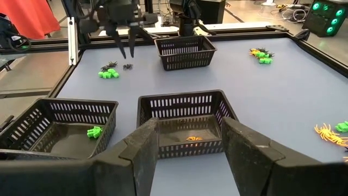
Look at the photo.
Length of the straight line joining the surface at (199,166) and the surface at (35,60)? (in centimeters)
About 273.6 cm.
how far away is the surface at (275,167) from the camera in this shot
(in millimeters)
Around 59 mm.
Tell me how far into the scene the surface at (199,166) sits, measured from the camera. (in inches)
The depth is 10.6 in.
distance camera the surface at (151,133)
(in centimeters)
I'd estimate 8.1 cm.
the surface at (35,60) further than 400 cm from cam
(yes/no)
no
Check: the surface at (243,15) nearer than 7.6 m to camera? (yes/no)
yes
